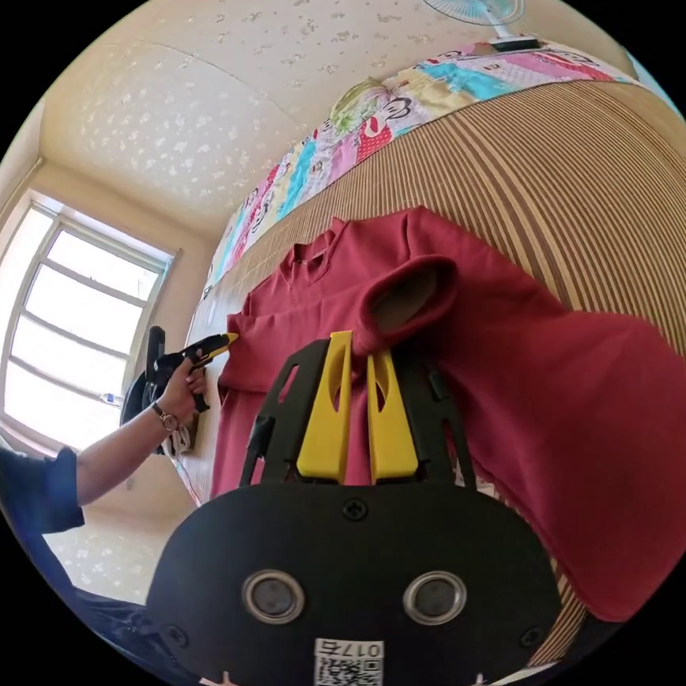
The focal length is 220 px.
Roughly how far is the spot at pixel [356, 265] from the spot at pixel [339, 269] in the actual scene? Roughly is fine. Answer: Roughly 4 centimeters in a straight line.
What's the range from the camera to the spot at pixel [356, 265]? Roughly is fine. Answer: Roughly 35 centimeters from the viewpoint.
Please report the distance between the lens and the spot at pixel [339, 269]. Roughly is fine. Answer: Estimated at 38 centimeters.
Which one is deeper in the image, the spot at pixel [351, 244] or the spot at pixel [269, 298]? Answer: The spot at pixel [269, 298], it's more distant.
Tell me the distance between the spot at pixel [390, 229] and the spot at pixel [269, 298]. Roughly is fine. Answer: Close to 35 centimeters.
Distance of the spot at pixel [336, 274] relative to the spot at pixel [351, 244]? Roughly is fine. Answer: About 6 centimeters apart.
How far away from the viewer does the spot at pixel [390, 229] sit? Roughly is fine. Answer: Somewhere near 32 centimeters.
